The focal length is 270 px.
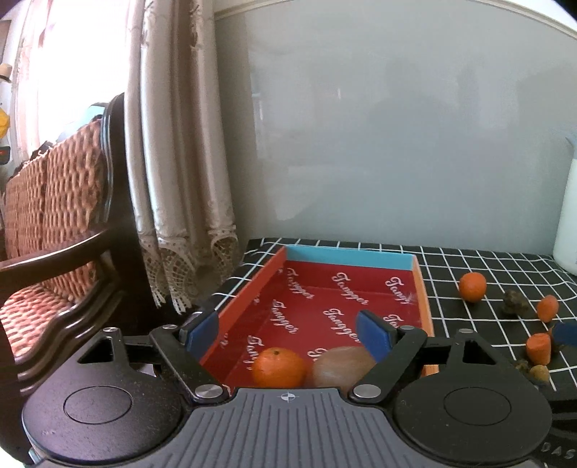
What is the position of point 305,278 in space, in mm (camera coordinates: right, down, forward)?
(21, 37, 350)

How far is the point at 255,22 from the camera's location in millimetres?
420

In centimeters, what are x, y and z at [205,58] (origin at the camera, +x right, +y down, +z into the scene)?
(-16.3, -37.4, 41.0)

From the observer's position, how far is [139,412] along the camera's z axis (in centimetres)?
4.7

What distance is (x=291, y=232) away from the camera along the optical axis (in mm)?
566

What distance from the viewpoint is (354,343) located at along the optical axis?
247mm

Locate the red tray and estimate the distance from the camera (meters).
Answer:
(252, 292), 0.264 meters

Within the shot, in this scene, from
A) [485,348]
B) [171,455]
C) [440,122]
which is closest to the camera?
[171,455]

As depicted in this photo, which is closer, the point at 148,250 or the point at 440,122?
the point at 440,122

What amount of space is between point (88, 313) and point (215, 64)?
599 mm

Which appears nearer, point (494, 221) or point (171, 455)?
point (171, 455)

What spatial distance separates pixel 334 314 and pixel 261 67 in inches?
19.15

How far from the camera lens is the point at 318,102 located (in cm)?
45.5

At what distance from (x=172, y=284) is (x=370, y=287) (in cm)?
38.3

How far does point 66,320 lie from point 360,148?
27.79 inches

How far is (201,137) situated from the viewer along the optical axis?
477mm

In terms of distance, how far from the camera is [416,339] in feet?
0.290

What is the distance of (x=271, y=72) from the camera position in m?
0.459
